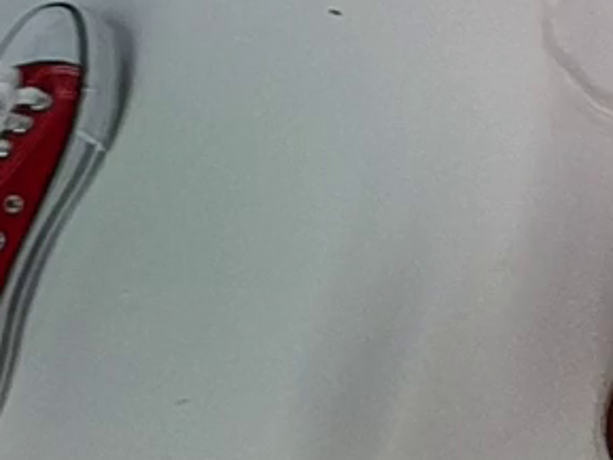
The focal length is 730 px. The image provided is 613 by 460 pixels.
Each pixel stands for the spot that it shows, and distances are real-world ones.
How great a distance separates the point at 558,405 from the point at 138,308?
18.5 centimetres

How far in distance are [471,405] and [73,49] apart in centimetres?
25.4

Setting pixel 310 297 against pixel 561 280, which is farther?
pixel 310 297

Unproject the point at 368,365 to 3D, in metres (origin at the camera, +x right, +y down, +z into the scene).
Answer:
(0.025, 0.053, 0.287)

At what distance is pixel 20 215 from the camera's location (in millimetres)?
325

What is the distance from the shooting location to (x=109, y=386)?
310mm

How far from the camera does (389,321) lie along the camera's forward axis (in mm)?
292

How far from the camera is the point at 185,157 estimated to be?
35.2 centimetres

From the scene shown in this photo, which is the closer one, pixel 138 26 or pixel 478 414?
pixel 478 414

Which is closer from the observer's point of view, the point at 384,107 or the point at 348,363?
the point at 348,363

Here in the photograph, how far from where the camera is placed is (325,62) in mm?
354

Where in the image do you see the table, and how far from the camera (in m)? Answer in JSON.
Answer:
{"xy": [594, 79], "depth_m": 0.312}

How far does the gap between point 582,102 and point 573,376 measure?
121 mm

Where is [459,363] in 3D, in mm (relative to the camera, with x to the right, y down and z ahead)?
(60, 52, 278)

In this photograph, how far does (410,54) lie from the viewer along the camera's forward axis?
343mm

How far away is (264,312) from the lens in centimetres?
30.8

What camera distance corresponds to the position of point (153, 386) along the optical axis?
0.31 meters

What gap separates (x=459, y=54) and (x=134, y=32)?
0.606 feet
